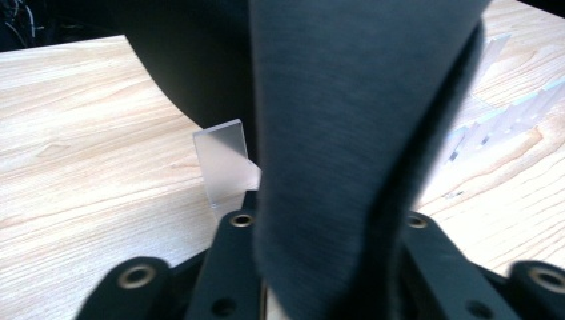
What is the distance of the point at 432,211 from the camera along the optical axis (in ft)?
0.81

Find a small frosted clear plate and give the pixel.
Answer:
[225,163]

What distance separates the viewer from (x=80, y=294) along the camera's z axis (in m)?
0.17

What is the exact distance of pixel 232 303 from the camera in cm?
5.4

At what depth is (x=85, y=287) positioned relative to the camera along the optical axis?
17.3 centimetres
